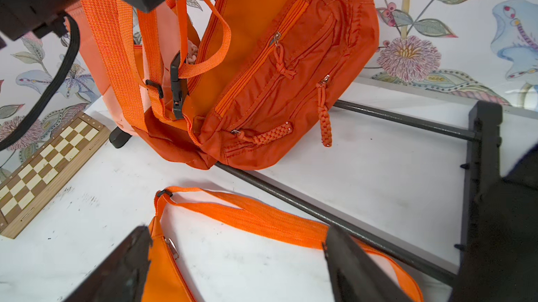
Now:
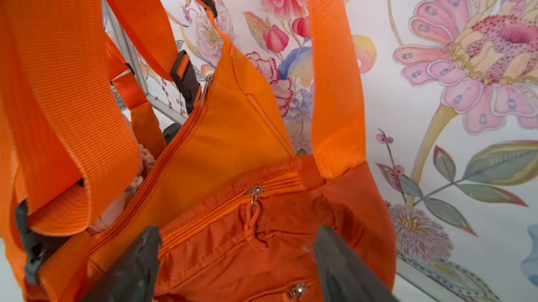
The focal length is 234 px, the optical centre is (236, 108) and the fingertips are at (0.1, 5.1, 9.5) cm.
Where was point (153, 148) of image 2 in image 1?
[194, 42]
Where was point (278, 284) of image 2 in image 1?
[311, 87]
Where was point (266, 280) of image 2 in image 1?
[303, 91]
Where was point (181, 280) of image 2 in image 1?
[249, 114]
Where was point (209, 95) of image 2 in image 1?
out of view
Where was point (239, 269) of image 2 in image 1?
[284, 96]
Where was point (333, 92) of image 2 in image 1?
out of view
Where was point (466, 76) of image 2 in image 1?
out of view
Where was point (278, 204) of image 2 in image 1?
[293, 34]
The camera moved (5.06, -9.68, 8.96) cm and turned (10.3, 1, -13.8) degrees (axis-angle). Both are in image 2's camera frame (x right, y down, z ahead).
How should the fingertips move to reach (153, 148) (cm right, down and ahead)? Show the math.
Same point in image 1: (194, 42)
Lens distortion: small, but non-square pixels can throw off triangulation
Estimated depth: about 31.1 cm
Right of the camera: about -11.0 cm
Down from the camera: about 4.9 cm
From the fingertips = (right, down, depth) - fingertips = (-11.0, 4.9, 31.1) - (0.1, 5.1, 9.5) = (-11.1, -0.2, 21.6) cm
Between the fingers? no
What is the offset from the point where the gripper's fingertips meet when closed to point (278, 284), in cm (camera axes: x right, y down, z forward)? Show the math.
Same point in image 1: (311, 87)
Lens distortion: small, but non-square pixels can throw off triangulation
Estimated depth: about 22.0 cm
Right of the camera: about 3.9 cm
Down from the camera: about 15.5 cm
From the fingertips = (right, down, depth) - fingertips = (3.9, 15.5, 22.0) - (0.1, 5.1, 9.5) = (3.8, 10.4, 12.5) cm
Between the fingers? no
